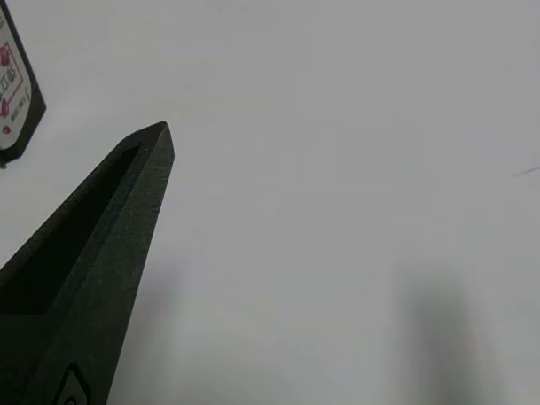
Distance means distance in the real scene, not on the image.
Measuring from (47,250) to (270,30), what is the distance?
0.874 feet

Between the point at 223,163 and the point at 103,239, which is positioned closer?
the point at 103,239

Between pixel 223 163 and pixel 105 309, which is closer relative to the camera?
pixel 105 309

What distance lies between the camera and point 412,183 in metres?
0.247

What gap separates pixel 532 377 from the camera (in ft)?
0.615

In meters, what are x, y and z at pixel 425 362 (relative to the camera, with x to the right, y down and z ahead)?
(0.053, 0.054, 0.194)

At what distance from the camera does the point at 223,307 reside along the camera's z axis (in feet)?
0.695

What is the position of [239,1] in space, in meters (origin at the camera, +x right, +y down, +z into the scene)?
(-0.018, -0.125, 0.353)

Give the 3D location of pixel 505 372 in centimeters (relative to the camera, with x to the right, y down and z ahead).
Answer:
(8.0, 5.8, 18.9)

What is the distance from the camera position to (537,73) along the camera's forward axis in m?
0.299

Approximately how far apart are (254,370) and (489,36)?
241mm

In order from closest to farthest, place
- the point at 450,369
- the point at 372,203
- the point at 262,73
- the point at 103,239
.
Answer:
the point at 103,239, the point at 450,369, the point at 372,203, the point at 262,73

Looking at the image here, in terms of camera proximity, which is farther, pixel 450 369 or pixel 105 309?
pixel 450 369

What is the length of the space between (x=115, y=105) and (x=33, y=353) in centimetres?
23.0

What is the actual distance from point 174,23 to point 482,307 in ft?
0.770

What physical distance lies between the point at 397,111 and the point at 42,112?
17.0 centimetres

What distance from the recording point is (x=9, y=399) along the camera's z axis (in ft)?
0.220

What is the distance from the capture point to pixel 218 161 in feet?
0.855

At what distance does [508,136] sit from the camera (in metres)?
0.266

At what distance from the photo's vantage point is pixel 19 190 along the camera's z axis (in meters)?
0.253

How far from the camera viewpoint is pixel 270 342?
0.202m

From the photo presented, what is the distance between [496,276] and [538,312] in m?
0.020

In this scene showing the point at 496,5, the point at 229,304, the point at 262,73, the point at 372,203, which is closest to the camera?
the point at 229,304
